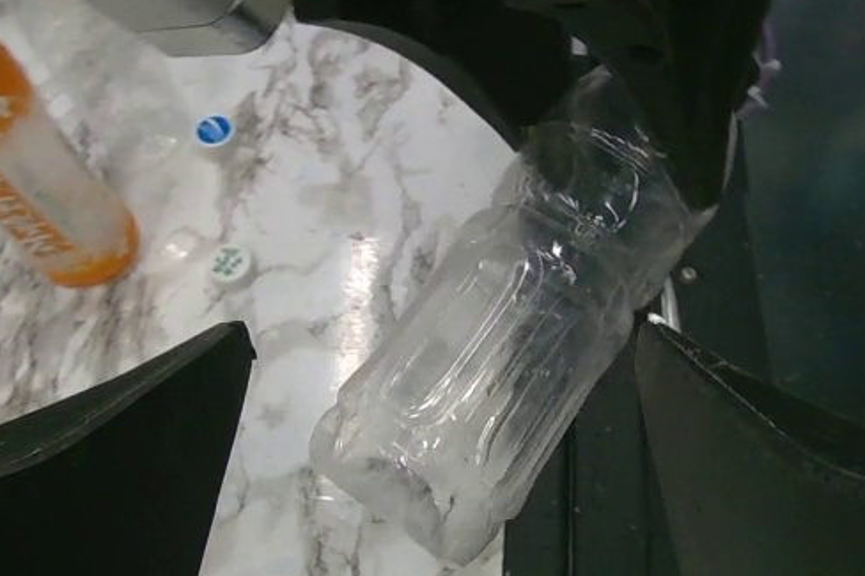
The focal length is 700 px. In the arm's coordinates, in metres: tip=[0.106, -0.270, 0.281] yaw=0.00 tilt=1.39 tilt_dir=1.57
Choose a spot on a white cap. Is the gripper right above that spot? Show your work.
White cap: pixel (229, 264)
Spot straight below the gripper: (442, 388)
Gap right in the image ~ -0.146 m
Gap up in the image ~ 0.161 m
Image right, in the arm's axes = (cos(yaw), sin(yaw)) = (cos(0.00), sin(0.00)) = (1.000, 0.000)
Image up, in the arm's axes = (-sin(yaw), cos(yaw)) = (0.000, 1.000)
Move = gap right * image right + gap up * image up = -0.146 * (1.000, 0.000) + 0.161 * (0.000, 1.000) = (-0.146, 0.161) m
Target = tip + move = (0.106, -0.270) + (-0.146, 0.161) = (-0.040, -0.109) m
Distance to move = sqrt((-0.146)**2 + 0.161**2) = 0.217 m
Lined up (within 0.02 m)? 0.217 >= 0.02, so no
